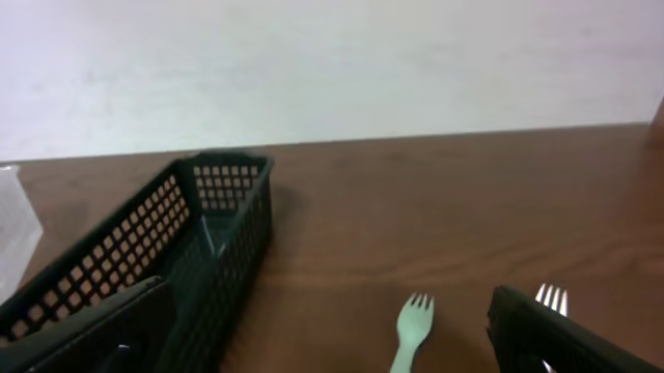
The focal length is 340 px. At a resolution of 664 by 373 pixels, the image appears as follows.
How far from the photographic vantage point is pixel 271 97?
57.0 cm

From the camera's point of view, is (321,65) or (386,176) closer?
(386,176)

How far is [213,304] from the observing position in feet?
0.81

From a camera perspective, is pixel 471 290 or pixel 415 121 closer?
pixel 471 290

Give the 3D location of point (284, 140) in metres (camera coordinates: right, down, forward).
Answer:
(-0.080, -0.081, 0.613)

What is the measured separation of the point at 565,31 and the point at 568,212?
0.30 m

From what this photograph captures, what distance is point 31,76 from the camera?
56.5 centimetres

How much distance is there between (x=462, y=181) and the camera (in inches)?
18.32

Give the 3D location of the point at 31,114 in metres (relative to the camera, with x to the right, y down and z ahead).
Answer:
(-0.536, -0.127, 0.602)

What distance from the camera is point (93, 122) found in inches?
23.82

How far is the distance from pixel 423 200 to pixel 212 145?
39.8cm

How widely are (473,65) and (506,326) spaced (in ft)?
1.75

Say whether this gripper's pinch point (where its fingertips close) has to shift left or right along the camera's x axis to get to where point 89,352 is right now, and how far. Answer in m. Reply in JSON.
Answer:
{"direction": "left", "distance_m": 0.047}

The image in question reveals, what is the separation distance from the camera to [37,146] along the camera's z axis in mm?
636

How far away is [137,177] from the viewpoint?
1.822 ft

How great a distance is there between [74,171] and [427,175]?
1.994ft

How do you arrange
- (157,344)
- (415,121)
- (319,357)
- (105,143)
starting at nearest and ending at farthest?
(157,344), (319,357), (415,121), (105,143)

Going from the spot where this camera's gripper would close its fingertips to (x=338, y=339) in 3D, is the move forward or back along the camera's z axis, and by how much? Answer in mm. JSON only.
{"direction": "forward", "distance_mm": 179}

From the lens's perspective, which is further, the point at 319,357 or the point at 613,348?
the point at 319,357

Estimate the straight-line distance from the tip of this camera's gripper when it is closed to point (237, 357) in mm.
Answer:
212

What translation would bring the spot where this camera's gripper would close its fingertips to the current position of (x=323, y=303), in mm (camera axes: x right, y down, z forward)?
(-5, 73, 211)

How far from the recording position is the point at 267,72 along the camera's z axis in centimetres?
54.7

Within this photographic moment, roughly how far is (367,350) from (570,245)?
0.796 feet

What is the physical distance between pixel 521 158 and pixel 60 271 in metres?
0.57

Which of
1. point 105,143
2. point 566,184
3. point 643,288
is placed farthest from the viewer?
point 105,143

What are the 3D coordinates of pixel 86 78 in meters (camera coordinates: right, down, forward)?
(-0.409, -0.180, 0.563)

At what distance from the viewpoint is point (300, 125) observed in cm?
59.6
